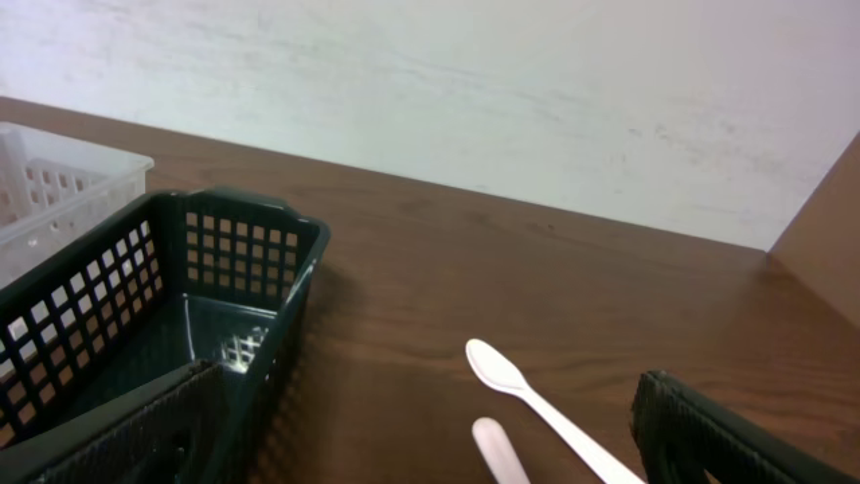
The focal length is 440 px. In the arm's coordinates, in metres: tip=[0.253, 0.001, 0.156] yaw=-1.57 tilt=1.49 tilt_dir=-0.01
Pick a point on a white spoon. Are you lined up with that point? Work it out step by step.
White spoon: pixel (497, 371)
Where the gripper would land if lowered straight down: below the image
Error right in the image ≈ 0.076 m
Error up in the image ≈ 0.174 m
Image right, in the arm's axes = (cos(yaw), sin(yaw)) = (cos(-1.57), sin(-1.57)) = (0.001, -1.000)
Image up, in the arm's axes = (-sin(yaw), cos(yaw)) = (1.000, 0.001)
Move = error right · image right + error up · image up = 0.076 · (0.001, -1.000) + 0.174 · (1.000, 0.001) = (0.174, -0.076) m
Goal = tip + move = (0.253, 0.001) + (0.174, -0.076) = (0.427, -0.075) m
Distance to move = √(0.174² + (-0.076)²) = 0.190 m
Lined up (within 0.02 m)? 0.190 ≥ 0.02, so no
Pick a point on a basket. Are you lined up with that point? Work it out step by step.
Basket: pixel (175, 289)
Where the gripper would land if lowered straight down: below the image
Error right in the image ≈ -0.171 m
Error up in the image ≈ 0.196 m
Image right, in the arm's axes = (cos(yaw), sin(yaw)) = (cos(-1.57), sin(-1.57)) = (0.001, -1.000)
Image up, in the arm's axes = (-sin(yaw), cos(yaw)) = (1.000, 0.001)
Move = error right · image right + error up · image up = -0.171 · (0.001, -1.000) + 0.196 · (1.000, 0.001) = (0.196, 0.171) m
Goal = tip + move = (0.253, 0.001) + (0.196, 0.171) = (0.449, 0.172) m
Distance to move = √(0.196² + 0.171²) = 0.260 m
Lined up (within 0.02 m)? 0.260 ≥ 0.02, so no
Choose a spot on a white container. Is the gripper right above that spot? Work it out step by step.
White container: pixel (70, 179)
Where the gripper would land if lowered straight down: below the image
Error right in the image ≈ -0.261 m
Error up in the image ≈ 0.237 m
Image right, in the arm's axes = (cos(yaw), sin(yaw)) = (cos(-1.57), sin(-1.57)) = (0.001, -1.000)
Image up, in the arm's axes = (-sin(yaw), cos(yaw)) = (1.000, 0.001)
Move = error right · image right + error up · image up = -0.261 · (0.001, -1.000) + 0.237 · (1.000, 0.001) = (0.237, 0.261) m
Goal = tip + move = (0.253, 0.001) + (0.237, 0.261) = (0.490, 0.262) m
Distance to move = √(0.237² + 0.261²) = 0.353 m
Lined up (within 0.02 m)? 0.353 ≥ 0.02, so no
